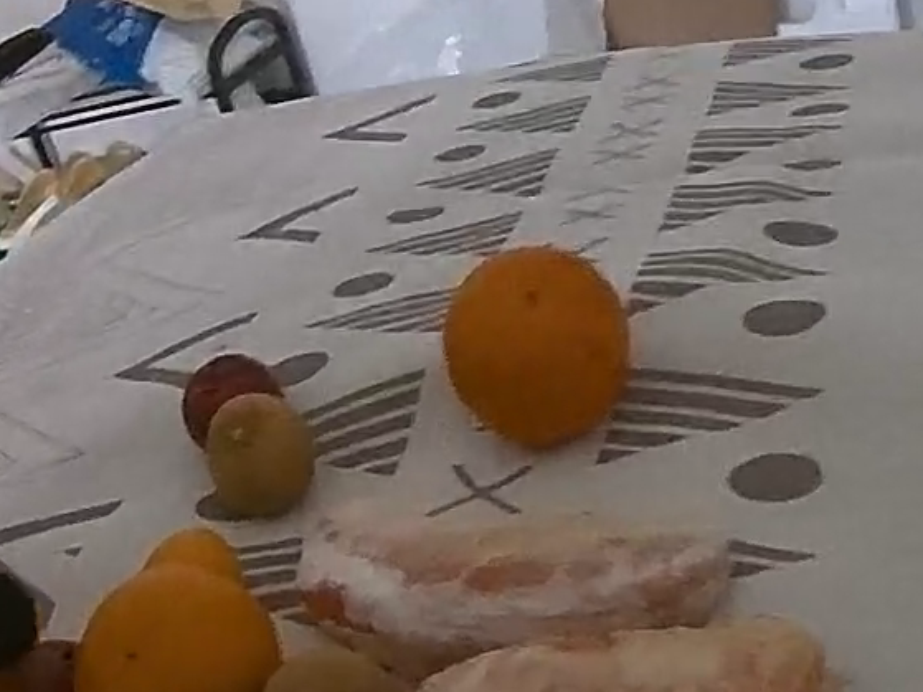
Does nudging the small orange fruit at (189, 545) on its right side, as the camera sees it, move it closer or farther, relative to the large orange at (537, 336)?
Farther.
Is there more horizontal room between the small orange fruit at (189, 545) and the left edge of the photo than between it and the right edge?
No.
